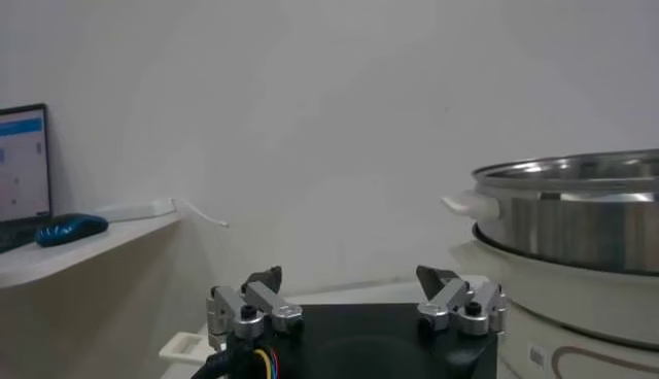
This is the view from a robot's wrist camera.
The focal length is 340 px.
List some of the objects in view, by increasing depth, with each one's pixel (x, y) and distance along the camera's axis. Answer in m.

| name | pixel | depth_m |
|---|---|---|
| stainless steel steamer pot | [596, 211] | 0.258 |
| white electric cooker | [563, 321] | 0.295 |
| blue computer mouse | [69, 228] | 0.462 |
| white power strip | [113, 213] | 0.612 |
| laptop | [25, 190] | 0.657 |

